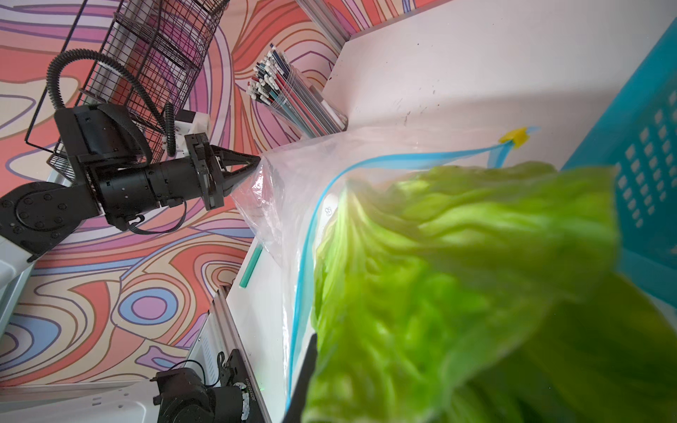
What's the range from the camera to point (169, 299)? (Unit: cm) 59.1 centimeters
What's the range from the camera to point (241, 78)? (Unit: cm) 55.9 centimeters
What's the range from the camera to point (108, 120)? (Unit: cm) 28.4 centimeters
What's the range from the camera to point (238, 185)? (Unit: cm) 38.1 centimeters
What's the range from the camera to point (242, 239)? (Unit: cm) 65.6 centimeters
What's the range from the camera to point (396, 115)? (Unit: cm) 39.7 centimeters
